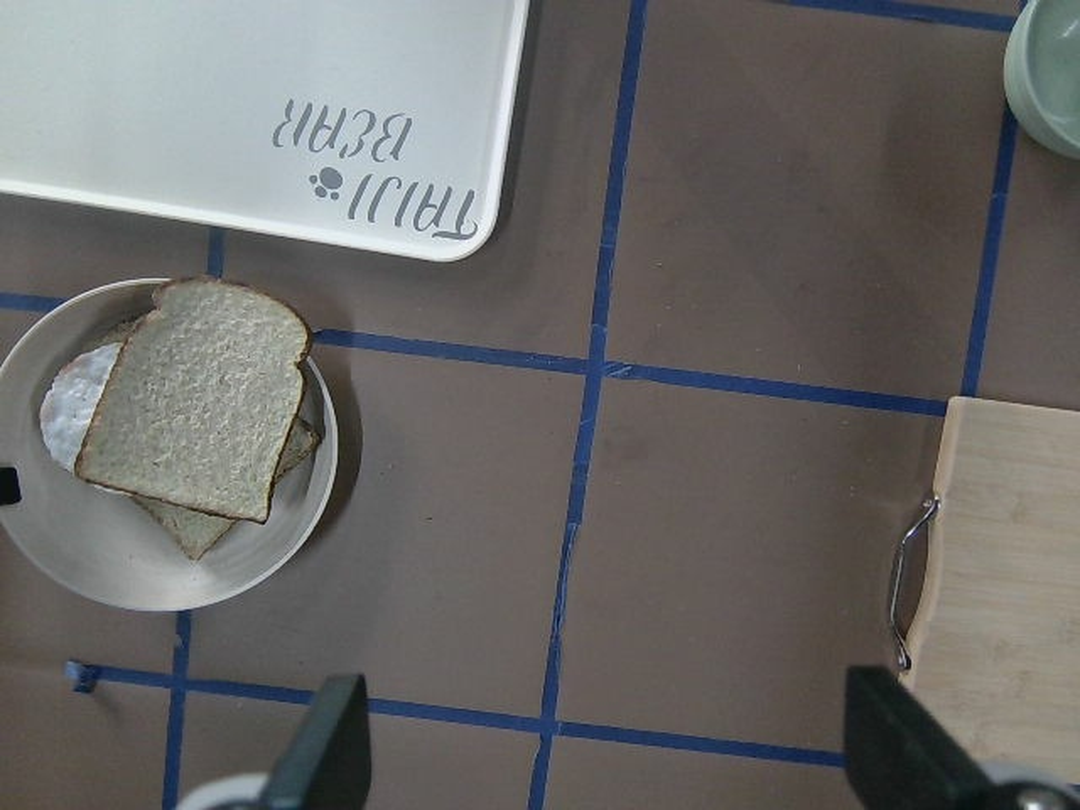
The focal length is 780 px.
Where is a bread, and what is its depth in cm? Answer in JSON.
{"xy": [196, 409], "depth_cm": 45.7}
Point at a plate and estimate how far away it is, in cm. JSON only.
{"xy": [80, 532], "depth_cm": 49.4}
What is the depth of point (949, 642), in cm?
49.0
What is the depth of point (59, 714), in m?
0.519
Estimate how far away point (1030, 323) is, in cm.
48.8
